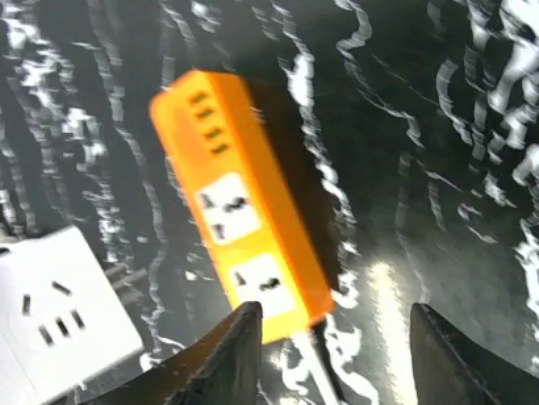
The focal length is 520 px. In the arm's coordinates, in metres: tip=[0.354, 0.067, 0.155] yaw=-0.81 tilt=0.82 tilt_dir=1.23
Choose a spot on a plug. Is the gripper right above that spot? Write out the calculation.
Plug: pixel (36, 322)
Spot straight below the gripper: (453, 245)
Gap right in the picture ~ -0.127 m
Gap up in the picture ~ -0.017 m
Picture right, in the arm's axes = (cos(yaw), sin(yaw)) = (cos(-0.81), sin(-0.81)) = (0.689, -0.724)
Picture up, in the arm's axes = (-sin(yaw), cos(yaw)) = (0.724, 0.689)
Move = gap right * picture right + gap up * picture up = -0.127 * (0.689, -0.724) + (-0.017) * (0.724, 0.689) = (-0.100, 0.080) m
Target = tip + move = (0.354, 0.067) + (-0.100, 0.080) = (0.254, 0.147) m
Distance to move = sqrt((-0.100)**2 + 0.080**2) = 0.128 m
Lined up (within 0.02 m)? 0.128 >= 0.02, so no
